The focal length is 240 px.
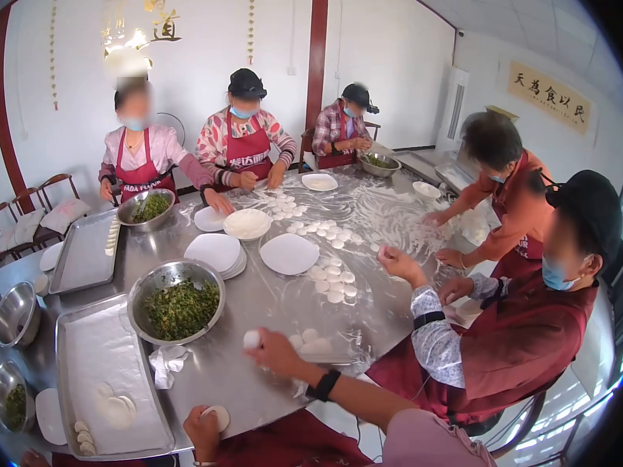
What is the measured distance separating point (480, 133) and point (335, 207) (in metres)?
0.73

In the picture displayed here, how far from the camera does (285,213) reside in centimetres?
101.7

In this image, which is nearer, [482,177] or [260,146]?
[482,177]

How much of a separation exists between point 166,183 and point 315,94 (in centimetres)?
223.9

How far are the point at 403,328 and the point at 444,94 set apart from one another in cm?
754.0

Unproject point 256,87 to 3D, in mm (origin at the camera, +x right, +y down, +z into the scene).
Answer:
(-247, -685, 951)

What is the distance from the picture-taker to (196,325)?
1.776ft

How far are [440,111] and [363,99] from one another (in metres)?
6.00

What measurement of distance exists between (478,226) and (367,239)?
64.0 centimetres

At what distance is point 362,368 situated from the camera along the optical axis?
540 mm

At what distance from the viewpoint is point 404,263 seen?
1.717 feet

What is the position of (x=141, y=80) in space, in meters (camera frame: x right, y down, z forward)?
(-0.659, -0.605, 0.616)

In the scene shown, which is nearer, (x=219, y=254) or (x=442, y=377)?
(x=442, y=377)

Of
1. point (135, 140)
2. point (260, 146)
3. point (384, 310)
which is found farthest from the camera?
point (260, 146)

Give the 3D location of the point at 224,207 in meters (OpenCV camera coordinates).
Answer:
(-0.357, -0.108, 0.936)

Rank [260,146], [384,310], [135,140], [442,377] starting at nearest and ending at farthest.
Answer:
[442,377]
[384,310]
[135,140]
[260,146]

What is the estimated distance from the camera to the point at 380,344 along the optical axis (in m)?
0.60

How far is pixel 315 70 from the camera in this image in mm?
2413

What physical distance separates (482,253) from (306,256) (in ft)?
2.30

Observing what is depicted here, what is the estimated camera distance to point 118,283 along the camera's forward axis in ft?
2.20

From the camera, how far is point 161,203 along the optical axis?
3.103 feet

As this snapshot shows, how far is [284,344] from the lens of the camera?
1.423ft
